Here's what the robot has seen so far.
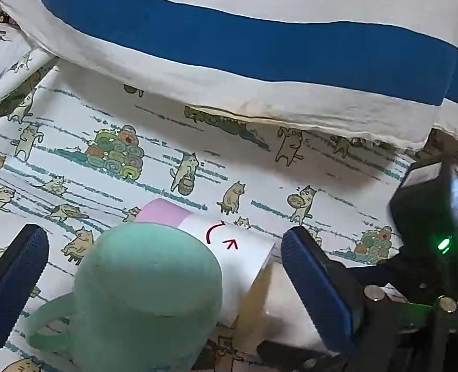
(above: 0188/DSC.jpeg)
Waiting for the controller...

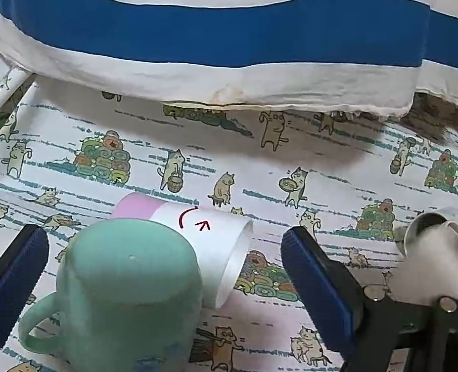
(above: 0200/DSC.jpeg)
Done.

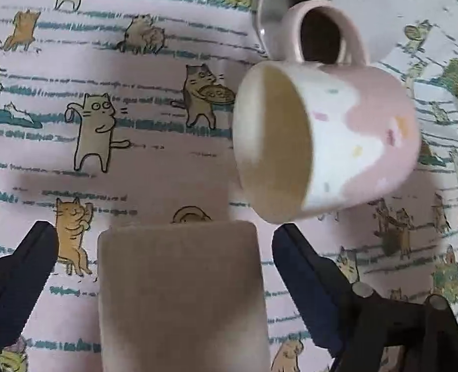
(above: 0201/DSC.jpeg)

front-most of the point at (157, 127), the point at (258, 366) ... the point at (258, 366)
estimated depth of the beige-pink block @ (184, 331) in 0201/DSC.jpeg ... 4 in
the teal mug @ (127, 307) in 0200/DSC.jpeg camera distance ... 5 in
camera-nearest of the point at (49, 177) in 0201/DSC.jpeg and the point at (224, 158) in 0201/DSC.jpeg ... the point at (49, 177) in 0201/DSC.jpeg
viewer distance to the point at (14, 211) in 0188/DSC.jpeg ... 9 in
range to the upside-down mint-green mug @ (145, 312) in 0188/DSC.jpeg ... 5 in
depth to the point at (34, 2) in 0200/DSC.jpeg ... 8 in
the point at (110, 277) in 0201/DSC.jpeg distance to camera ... 4 in
